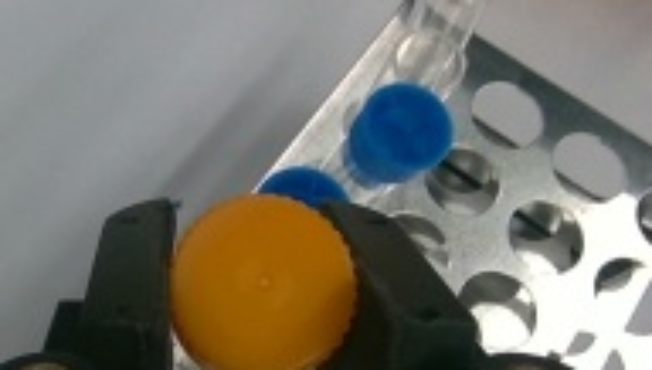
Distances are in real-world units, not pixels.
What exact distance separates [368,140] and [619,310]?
4.00 inches

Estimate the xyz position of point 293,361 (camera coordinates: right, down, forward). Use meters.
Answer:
(-0.004, 0.021, 0.087)

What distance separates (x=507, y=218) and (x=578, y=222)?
17 millimetres

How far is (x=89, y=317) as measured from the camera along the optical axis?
0.07 metres

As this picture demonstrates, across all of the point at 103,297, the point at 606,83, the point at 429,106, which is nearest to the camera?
the point at 103,297

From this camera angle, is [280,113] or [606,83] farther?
[606,83]

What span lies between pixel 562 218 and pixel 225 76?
13.1 cm

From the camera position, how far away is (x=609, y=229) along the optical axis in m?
0.19

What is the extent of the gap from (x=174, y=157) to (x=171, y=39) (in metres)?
0.05

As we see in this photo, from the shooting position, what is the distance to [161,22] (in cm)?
27.3

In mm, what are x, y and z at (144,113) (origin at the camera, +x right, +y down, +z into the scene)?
(-65, -26, 257)

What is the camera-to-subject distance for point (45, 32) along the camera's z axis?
0.26 meters

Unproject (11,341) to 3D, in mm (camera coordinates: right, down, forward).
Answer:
(-99, 50, 218)

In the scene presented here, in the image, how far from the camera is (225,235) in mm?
89

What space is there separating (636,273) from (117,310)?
5.88 inches

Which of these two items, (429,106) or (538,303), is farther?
(538,303)

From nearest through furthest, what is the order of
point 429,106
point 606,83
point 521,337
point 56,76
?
point 429,106 < point 521,337 < point 56,76 < point 606,83

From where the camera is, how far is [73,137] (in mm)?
248

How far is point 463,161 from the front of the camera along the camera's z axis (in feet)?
0.63

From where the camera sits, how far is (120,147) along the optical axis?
25.0 centimetres

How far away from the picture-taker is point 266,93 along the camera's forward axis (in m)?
0.27

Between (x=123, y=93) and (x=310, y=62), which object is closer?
(x=123, y=93)

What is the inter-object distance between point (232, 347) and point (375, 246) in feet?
0.07
